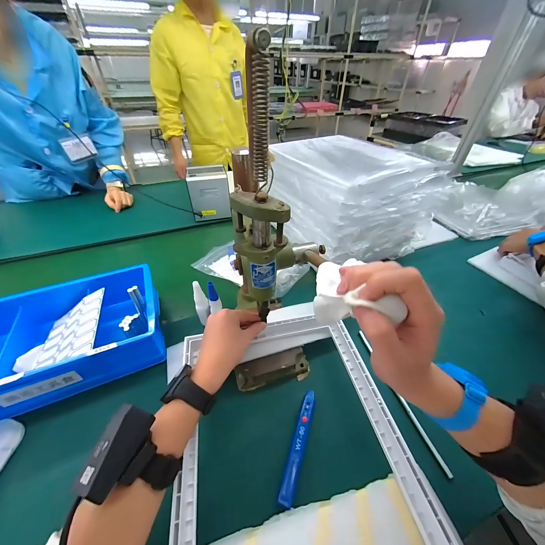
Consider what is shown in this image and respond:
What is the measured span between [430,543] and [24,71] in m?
1.134

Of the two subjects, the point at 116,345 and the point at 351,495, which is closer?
the point at 351,495

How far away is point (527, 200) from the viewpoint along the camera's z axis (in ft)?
2.338

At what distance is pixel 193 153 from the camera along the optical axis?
1.232 metres

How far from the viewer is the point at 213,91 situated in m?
1.083

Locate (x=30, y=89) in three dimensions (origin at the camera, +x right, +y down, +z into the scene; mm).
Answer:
(-636, -482, 626)

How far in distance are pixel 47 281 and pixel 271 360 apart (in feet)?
2.704

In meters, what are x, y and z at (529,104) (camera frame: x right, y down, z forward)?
(1.378, -0.904, 1.278)

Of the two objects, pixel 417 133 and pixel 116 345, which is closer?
pixel 116 345

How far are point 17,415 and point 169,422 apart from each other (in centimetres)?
28.4

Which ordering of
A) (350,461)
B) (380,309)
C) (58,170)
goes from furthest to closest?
(58,170)
(350,461)
(380,309)

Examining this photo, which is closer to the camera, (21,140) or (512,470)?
(512,470)

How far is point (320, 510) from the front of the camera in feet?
0.880

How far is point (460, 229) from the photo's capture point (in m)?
0.715

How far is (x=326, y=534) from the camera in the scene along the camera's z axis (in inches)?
9.95

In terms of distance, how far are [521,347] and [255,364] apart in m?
0.627

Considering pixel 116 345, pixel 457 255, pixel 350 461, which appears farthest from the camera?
pixel 457 255

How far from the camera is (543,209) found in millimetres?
670

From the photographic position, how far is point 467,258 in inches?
26.14

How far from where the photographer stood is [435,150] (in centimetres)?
117.3

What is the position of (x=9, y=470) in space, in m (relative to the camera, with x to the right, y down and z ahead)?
(-0.362, 0.272, 0.327)

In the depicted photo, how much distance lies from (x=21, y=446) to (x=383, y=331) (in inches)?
20.41

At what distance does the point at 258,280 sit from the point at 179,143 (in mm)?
1086
